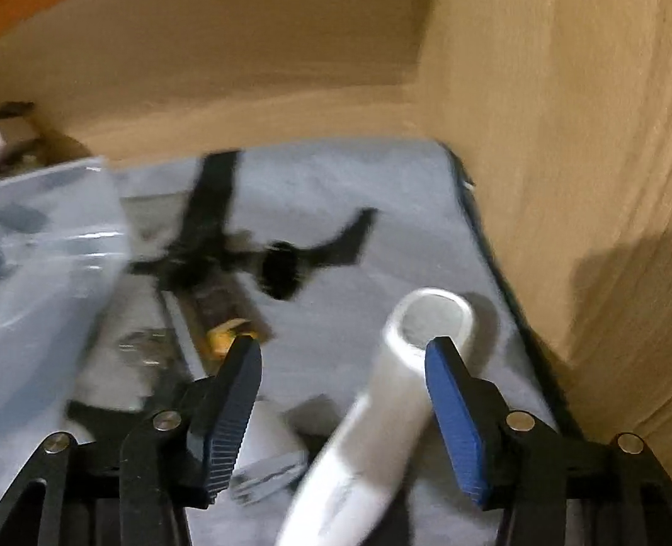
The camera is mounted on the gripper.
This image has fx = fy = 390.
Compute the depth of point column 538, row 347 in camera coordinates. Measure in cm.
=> 18.1 centimeters
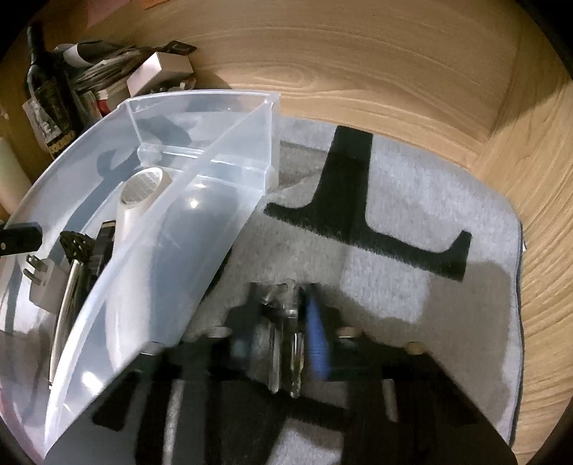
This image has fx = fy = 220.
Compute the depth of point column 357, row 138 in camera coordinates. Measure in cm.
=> 20.5 centimeters
